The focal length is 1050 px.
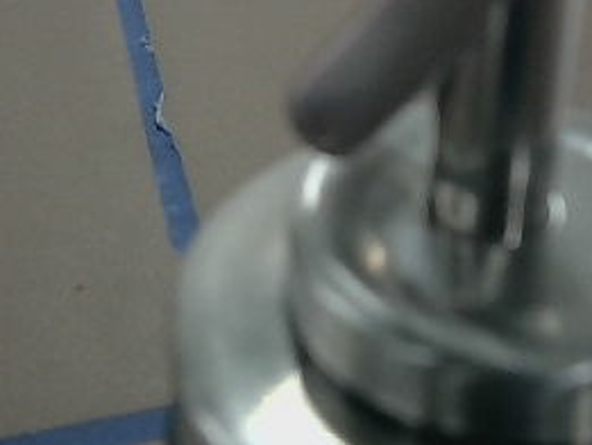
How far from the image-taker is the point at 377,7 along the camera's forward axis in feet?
0.442

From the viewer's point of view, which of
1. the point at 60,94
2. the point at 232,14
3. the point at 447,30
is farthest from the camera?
the point at 232,14

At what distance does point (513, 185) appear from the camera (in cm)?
14.6

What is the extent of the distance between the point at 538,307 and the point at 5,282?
209 mm

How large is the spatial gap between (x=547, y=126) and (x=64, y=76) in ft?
0.915

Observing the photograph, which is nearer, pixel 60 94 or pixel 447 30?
pixel 447 30

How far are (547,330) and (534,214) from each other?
19 mm

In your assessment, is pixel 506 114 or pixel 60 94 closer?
pixel 506 114

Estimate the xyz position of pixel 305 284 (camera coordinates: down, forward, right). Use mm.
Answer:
(9, 150, 1)

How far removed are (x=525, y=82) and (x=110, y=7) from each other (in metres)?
0.316

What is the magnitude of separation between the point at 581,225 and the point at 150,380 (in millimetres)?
164

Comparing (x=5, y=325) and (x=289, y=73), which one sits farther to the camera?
(x=289, y=73)

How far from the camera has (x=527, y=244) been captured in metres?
0.149

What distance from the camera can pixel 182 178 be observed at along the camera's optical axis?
351mm

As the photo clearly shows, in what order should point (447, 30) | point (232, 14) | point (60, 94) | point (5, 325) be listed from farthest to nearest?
point (232, 14)
point (60, 94)
point (5, 325)
point (447, 30)

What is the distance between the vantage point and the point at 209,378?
152 mm

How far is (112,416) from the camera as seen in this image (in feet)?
0.921

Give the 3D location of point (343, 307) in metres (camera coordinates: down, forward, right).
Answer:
(0.011, 0.144, 0.007)

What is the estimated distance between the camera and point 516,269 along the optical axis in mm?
146

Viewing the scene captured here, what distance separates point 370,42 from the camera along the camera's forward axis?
136 mm

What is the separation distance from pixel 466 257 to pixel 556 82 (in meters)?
0.027

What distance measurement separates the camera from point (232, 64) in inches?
15.76

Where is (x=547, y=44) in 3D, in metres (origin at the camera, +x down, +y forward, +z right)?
(-0.023, 0.135, 0.033)
